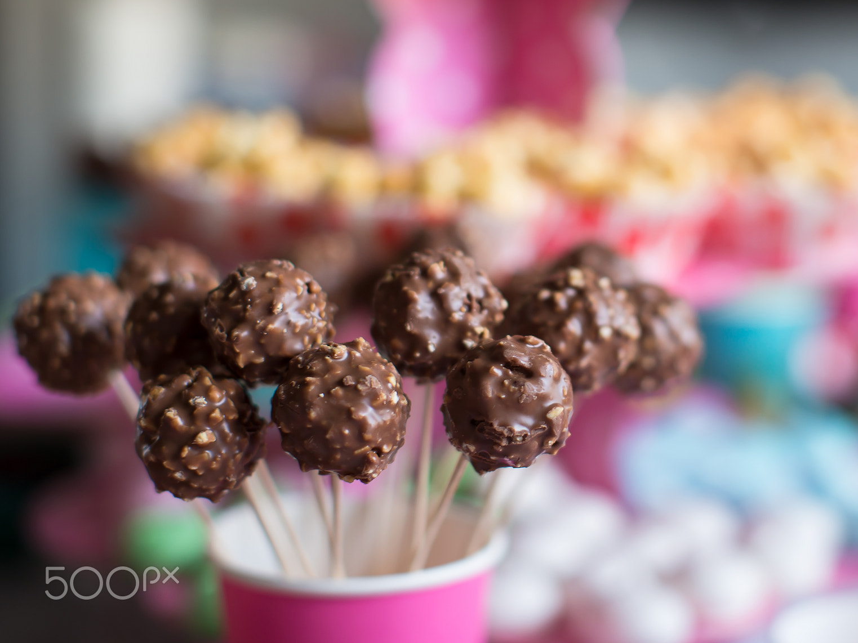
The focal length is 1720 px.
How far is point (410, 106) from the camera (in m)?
0.827
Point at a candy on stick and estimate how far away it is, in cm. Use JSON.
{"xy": [431, 333], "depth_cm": 45.1}
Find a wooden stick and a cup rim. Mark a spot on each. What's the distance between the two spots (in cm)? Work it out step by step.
Wooden stick: at (421, 478), depth ≈ 46.6 cm
Cup rim: at (375, 581), depth ≈ 47.0 cm
Difference in the image plane ≈ 3.1 cm
Depth difference = 47.0 - 46.6 = 0.4 cm
Total distance = √(difference in the image plane² + depth difference²) = √(3.1² + 0.4²) = 3.1 cm
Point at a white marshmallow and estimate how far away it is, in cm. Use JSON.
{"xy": [632, 626], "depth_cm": 60.6}
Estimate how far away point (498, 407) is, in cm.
42.3
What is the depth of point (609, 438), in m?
0.778
